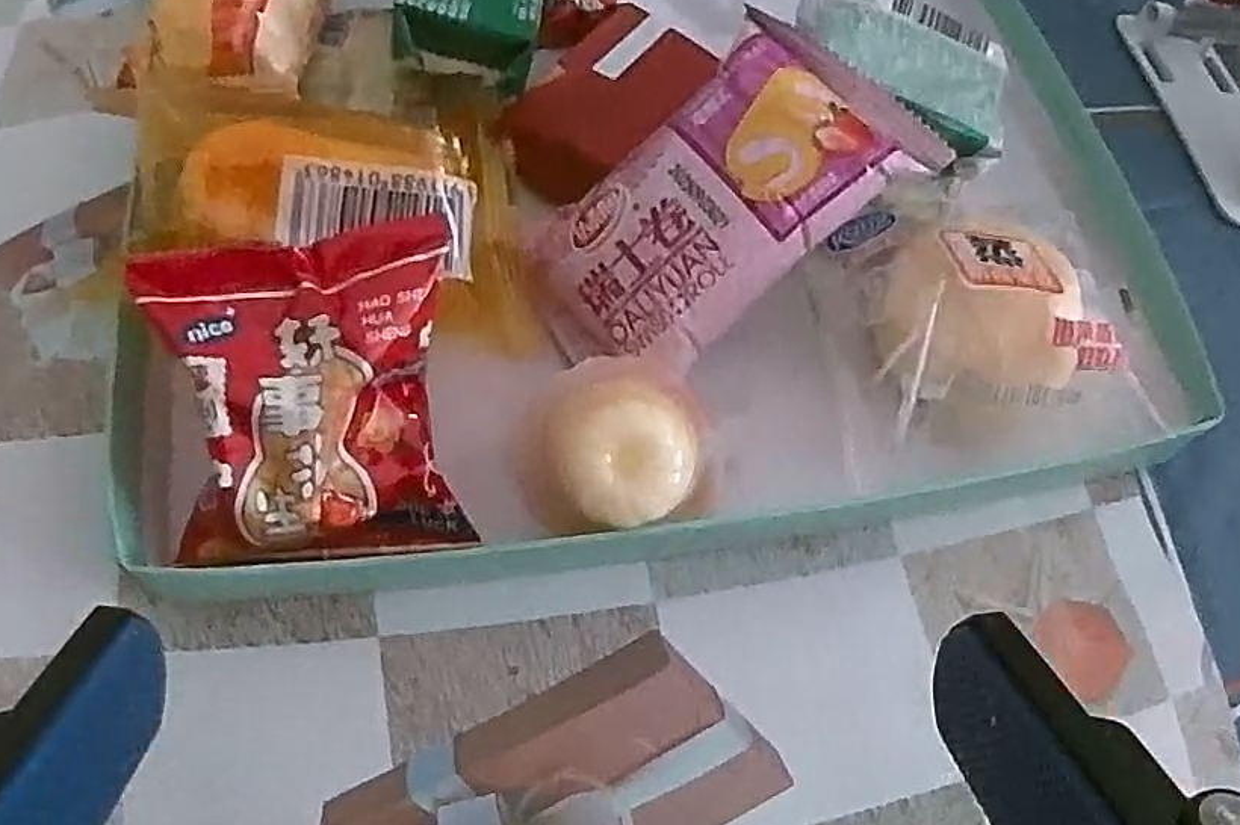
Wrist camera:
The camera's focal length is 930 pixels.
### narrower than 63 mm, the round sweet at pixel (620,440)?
yes

